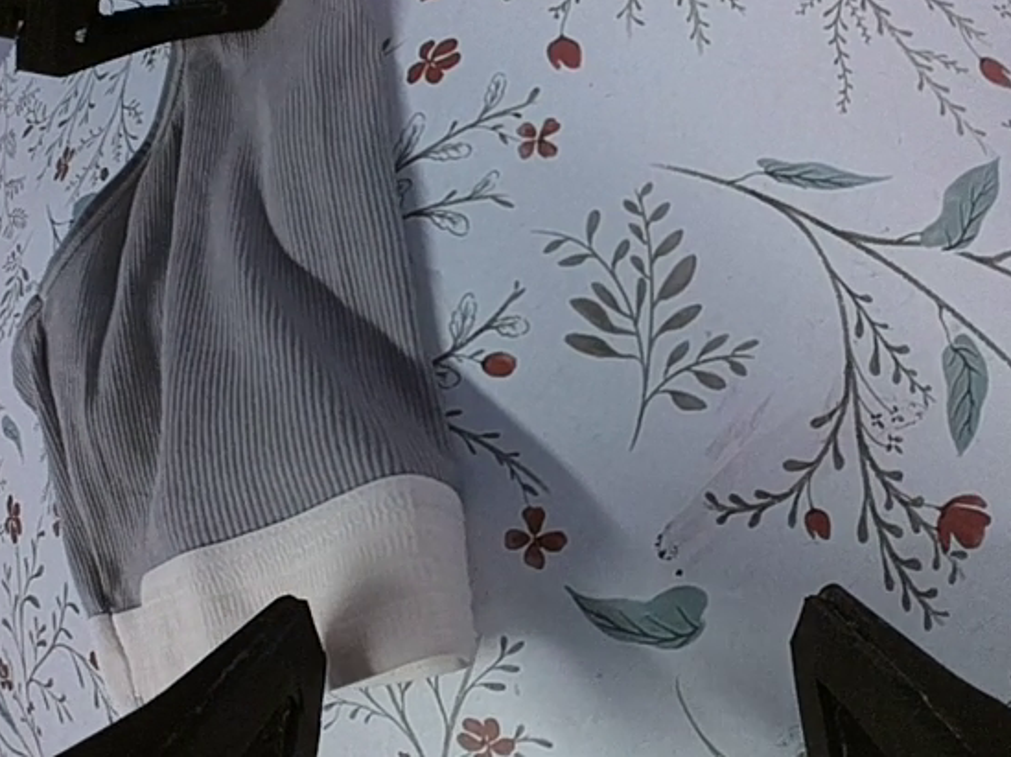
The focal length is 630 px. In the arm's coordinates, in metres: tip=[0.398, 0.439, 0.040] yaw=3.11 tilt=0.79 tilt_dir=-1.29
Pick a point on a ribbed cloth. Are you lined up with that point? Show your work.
Ribbed cloth: pixel (225, 374)
Going straight down, the gripper lands at: (596, 603)
Error right in the image: about -0.077 m
Error up in the image: about 0.048 m
Image right, in the arm's axes = (cos(yaw), sin(yaw)) = (cos(3.11), sin(3.11)) = (-1.000, 0.032)
Image up, in the arm's axes = (-sin(yaw), cos(yaw)) = (-0.032, -1.000)
Move = error right * image right + error up * image up = -0.077 * (-1.000, 0.032) + 0.048 * (-0.032, -1.000) = (0.075, -0.050) m
New position = tip + move = (0.398, 0.439) + (0.075, -0.050) = (0.473, 0.389) m
Length of the move = sqrt(0.075^2 + (-0.050)^2) = 0.090 m
Lined up (within 0.02 m)? 0.090 >= 0.02, so no
